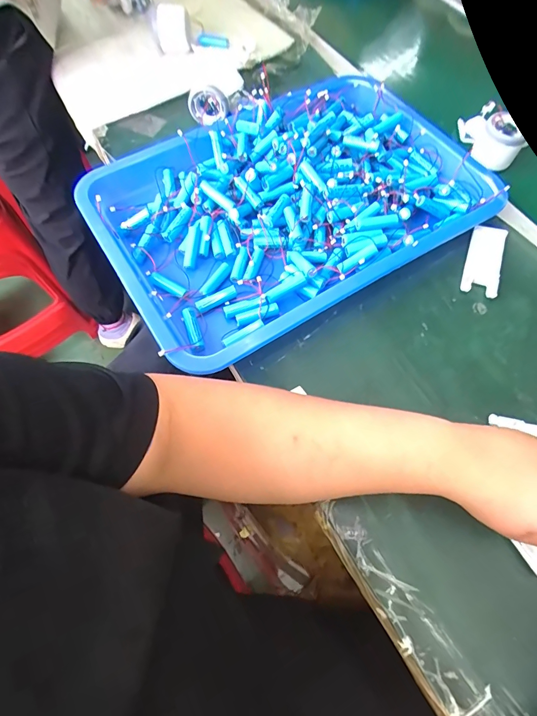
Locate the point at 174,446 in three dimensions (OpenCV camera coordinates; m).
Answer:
(-0.076, 0.071, 0.312)

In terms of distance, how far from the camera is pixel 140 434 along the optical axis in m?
0.307

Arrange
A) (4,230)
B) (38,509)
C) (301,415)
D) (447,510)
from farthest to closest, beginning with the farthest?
(4,230)
(447,510)
(301,415)
(38,509)

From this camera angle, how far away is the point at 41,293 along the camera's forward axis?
1.368 metres

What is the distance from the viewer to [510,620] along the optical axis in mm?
327

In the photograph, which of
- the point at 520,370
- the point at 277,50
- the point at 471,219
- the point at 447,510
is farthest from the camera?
the point at 277,50

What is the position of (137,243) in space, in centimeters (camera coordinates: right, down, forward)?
(-15.6, -13.6, 46.3)

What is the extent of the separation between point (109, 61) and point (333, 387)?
2.068ft

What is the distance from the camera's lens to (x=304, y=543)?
0.740m

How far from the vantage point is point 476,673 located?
0.306 metres

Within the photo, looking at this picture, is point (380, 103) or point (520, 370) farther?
point (380, 103)

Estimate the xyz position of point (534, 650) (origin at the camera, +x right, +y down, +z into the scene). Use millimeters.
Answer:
(217, 239, 316)

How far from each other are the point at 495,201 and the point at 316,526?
0.617 metres

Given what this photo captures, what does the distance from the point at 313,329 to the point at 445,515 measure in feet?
0.742

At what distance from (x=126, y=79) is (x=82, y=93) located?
7.3 centimetres

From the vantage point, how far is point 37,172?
70.1cm

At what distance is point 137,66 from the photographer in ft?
1.985

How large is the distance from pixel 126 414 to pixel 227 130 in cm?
40.9

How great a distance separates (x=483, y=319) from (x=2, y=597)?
48.1cm

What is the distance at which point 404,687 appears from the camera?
15.12 inches

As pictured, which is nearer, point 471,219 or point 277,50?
point 471,219

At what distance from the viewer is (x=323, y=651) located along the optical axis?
407 millimetres

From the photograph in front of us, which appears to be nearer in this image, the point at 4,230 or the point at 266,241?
the point at 266,241
